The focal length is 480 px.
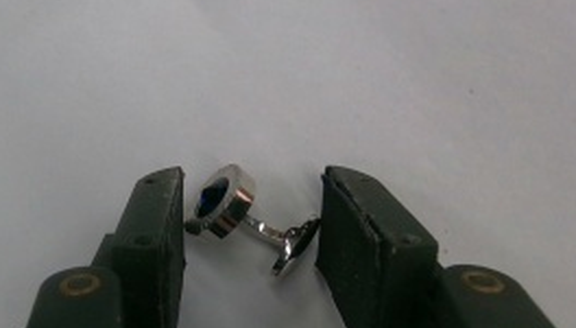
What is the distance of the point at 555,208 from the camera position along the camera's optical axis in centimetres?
11.3

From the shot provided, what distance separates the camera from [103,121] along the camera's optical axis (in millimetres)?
116

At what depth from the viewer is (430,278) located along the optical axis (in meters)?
0.071

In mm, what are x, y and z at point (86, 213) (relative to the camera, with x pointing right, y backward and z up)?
(-50, -112, -12)

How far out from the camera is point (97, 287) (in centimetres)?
6.5

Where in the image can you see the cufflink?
(252, 221)

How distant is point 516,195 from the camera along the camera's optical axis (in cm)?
11.3

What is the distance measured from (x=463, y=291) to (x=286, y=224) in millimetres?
51

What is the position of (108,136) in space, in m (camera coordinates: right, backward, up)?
(-0.045, -0.115, 0.007)

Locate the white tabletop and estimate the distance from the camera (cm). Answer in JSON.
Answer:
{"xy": [472, 62], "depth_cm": 11.9}

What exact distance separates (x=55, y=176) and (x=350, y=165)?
7.3cm

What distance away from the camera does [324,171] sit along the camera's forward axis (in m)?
0.114

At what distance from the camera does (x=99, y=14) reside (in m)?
0.120

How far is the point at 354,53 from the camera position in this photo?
119mm

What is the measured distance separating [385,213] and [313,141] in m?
0.041

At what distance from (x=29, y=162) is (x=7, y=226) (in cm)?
1.7

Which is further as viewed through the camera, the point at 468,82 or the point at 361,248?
the point at 468,82

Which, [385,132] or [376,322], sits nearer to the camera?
[376,322]
